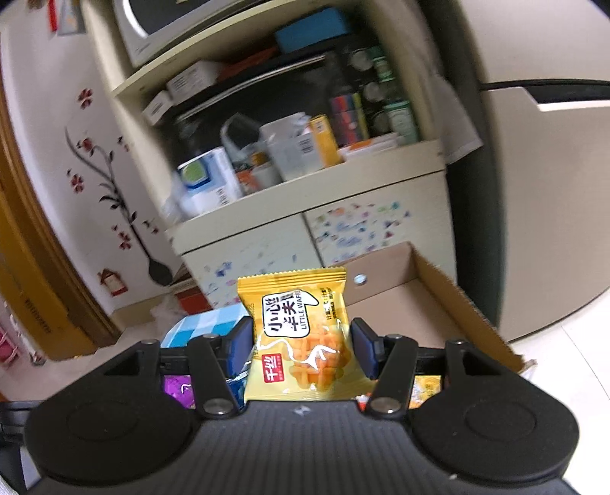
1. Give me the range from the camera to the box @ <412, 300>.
39.6 centimetres
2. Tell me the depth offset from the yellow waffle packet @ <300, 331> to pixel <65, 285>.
90.4 centimetres
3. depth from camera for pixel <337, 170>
45.3 centimetres
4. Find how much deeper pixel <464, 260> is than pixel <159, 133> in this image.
12.5 centimetres
